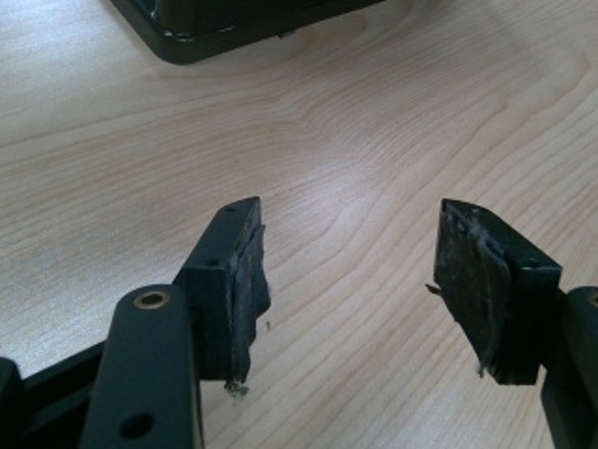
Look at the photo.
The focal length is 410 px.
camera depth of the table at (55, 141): 149 mm
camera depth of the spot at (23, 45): 162 mm
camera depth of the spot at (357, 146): 194 mm
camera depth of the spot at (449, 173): 206 mm
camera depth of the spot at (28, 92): 154 mm
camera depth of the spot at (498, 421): 153 mm
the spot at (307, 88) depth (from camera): 201 mm
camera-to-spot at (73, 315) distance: 126 mm
